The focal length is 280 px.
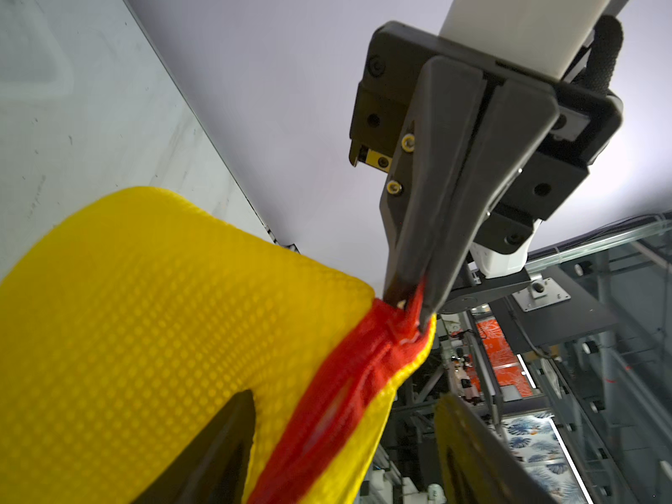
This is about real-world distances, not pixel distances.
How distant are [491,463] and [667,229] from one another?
37.00 inches

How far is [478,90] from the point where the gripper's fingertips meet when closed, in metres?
0.112

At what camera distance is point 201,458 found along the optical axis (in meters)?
0.062

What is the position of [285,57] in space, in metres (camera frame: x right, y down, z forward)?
(-0.103, -0.377, 0.588)

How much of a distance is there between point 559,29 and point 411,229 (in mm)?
93

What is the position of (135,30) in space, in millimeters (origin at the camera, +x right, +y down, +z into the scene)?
(-363, -379, 529)

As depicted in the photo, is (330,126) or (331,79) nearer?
(331,79)

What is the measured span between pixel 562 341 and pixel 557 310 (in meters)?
0.096

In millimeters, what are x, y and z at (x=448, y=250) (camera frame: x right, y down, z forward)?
(33, -1, 80)

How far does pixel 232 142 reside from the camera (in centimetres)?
69.5

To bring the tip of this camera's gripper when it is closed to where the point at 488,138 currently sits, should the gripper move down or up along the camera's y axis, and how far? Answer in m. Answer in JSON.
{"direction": "up", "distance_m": 0.084}

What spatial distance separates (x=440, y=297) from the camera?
8.0 cm

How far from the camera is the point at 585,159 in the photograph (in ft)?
0.373

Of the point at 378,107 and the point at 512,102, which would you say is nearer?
the point at 512,102

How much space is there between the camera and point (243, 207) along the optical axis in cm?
65.9

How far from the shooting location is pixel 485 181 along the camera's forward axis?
85 millimetres

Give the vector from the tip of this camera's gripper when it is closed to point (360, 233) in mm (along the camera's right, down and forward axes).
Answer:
(63, -97, 681)

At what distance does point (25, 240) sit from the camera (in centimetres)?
30.4

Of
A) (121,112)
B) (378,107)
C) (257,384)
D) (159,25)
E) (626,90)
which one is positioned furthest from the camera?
(159,25)

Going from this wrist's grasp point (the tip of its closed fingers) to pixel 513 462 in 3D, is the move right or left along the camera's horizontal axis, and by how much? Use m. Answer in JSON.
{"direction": "right", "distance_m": 0.034}

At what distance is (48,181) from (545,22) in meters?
0.467

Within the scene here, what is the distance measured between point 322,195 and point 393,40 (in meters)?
0.630

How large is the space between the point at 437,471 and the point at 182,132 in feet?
8.529

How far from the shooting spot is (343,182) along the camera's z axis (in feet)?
2.315

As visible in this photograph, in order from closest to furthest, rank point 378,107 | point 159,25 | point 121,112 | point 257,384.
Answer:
point 257,384 → point 378,107 → point 121,112 → point 159,25

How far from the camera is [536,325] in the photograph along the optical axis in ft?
2.257

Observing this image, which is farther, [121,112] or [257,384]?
[121,112]
